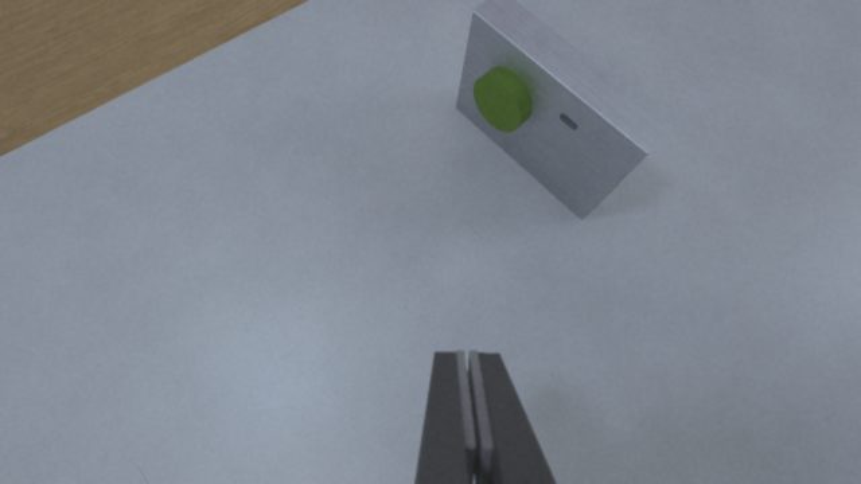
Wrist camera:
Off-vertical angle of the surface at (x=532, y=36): 90 deg
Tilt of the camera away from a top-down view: 20 deg
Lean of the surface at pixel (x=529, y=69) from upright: 0 deg
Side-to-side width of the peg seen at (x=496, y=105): 3 centimeters
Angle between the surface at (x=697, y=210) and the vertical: 90 deg
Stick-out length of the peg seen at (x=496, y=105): 1 centimeter
